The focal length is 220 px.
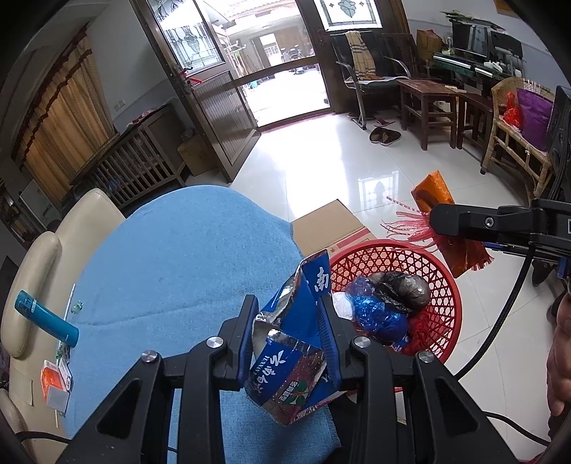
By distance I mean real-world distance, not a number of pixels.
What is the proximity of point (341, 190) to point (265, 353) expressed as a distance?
1318 mm

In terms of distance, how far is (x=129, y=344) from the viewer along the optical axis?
11.90 inches

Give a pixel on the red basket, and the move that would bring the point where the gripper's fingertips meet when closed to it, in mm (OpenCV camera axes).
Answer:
(441,281), offset (246, 23, 146)

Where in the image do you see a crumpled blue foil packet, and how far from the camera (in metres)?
(291, 356), 0.095 metres

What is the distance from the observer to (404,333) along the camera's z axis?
29.0cm

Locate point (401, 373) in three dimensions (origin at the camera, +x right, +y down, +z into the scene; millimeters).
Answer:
(43, 48, 63)

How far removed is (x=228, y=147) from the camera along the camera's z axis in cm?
169.9

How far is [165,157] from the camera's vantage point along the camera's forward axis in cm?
173.4

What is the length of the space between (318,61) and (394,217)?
75.02 inches

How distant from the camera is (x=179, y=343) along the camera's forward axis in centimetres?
27.9

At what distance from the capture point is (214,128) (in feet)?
4.950

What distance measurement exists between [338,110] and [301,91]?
512 millimetres

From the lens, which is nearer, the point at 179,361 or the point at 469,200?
the point at 179,361

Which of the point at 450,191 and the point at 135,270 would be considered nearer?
the point at 135,270

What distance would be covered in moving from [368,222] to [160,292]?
100.2 centimetres

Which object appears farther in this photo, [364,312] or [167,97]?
[167,97]

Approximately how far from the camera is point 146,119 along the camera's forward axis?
1.491 meters

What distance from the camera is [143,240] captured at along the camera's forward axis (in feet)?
1.648

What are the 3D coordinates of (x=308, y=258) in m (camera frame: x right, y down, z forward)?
(0.013, 0.008, 0.119)
